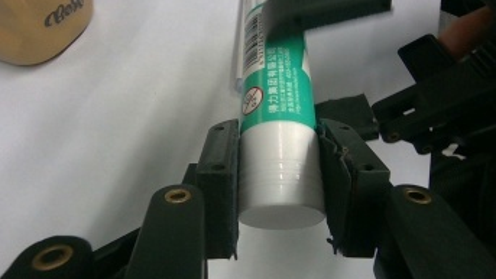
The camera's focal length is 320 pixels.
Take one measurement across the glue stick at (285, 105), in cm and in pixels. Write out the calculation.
Actual span ≈ 2.0 cm
Opposite edges: (242, 105), (313, 105)
Apparent span = 313 - 242 = 71 px
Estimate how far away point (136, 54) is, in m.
0.227
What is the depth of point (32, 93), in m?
0.196
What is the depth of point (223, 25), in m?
0.260
